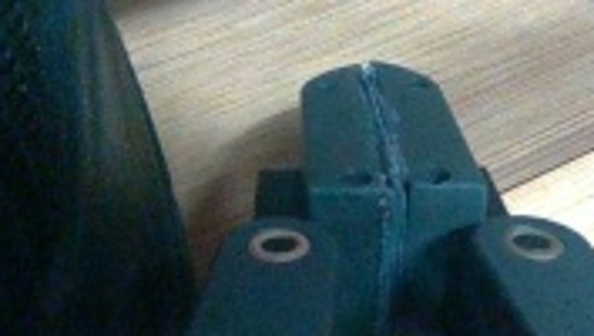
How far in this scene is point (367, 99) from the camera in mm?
91

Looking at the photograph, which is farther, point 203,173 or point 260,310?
point 203,173

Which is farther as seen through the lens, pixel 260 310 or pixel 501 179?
pixel 501 179

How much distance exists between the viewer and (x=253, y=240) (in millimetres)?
70

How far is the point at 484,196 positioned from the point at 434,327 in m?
0.016

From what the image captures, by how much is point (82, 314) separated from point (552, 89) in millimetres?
84

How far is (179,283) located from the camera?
94 mm

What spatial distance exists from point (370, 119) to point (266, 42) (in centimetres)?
4.6

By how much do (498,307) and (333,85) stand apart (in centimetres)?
4.0

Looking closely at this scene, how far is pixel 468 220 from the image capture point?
0.250 feet

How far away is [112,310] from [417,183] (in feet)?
0.120

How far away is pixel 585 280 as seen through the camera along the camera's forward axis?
0.065m

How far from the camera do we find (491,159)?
116 mm

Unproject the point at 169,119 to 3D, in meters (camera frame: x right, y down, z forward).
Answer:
(-0.021, -0.008, 0.120)

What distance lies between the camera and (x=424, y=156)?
80 millimetres

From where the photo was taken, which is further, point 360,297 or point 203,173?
point 203,173

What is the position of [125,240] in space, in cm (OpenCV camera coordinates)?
(-2.0, 0.8, 8.5)

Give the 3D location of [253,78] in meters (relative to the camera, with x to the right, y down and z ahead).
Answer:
(-0.007, -0.015, 0.123)

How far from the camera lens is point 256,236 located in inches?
2.79

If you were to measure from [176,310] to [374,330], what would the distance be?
2.6 cm

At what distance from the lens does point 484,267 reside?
68 millimetres
